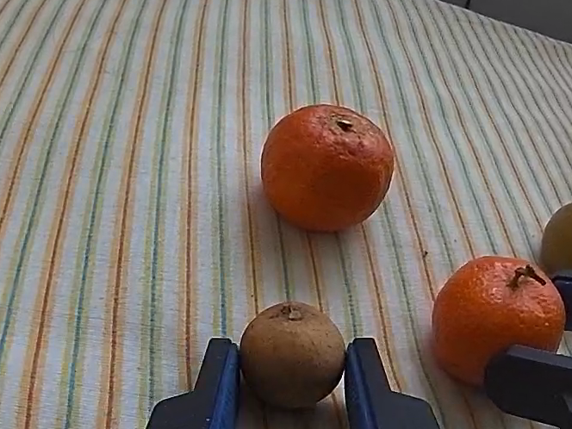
If the items were listed from top to bottom as they appear in the image, would the tangerine located at (328,161) come before the small round brown fruit located at (290,344)?
[A] no [B] yes
[B]
Would a gripper nudging the striped cloth located at (32,219) straight to the image's closest side edge push it right or left?
[A] right [B] left
[B]
